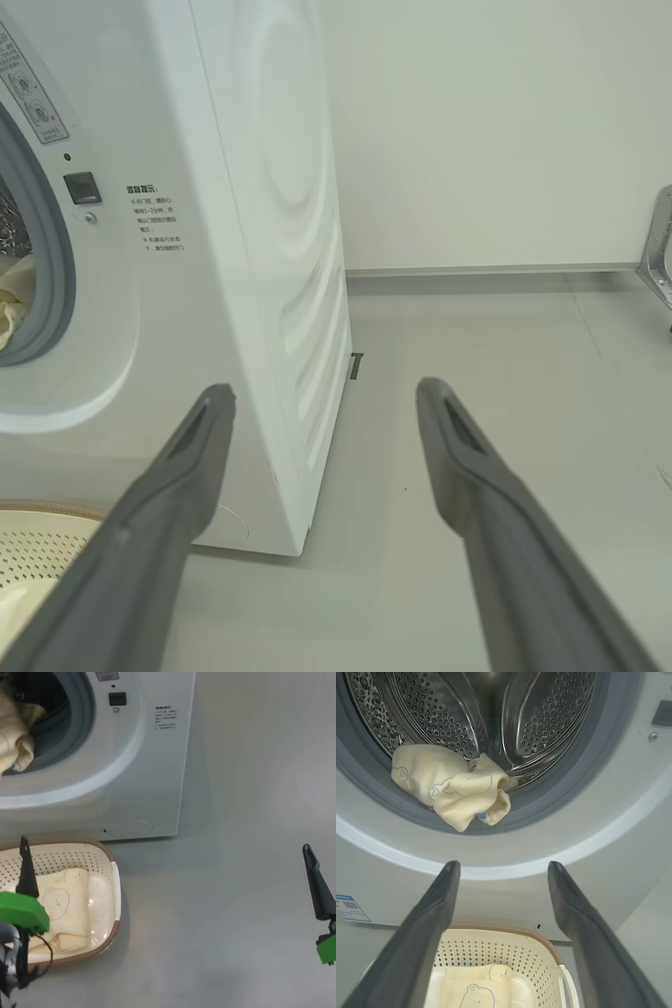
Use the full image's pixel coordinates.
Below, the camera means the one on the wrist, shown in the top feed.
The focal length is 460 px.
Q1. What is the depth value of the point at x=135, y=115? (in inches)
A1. 10.5 in

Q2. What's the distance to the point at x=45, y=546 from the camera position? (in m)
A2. 0.522 m

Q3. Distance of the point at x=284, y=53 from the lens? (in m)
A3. 0.426 m

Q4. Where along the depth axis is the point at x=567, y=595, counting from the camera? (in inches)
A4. 2.6 in

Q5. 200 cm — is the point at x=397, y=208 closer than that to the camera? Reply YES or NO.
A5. YES

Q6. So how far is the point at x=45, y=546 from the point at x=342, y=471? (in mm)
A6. 381 mm

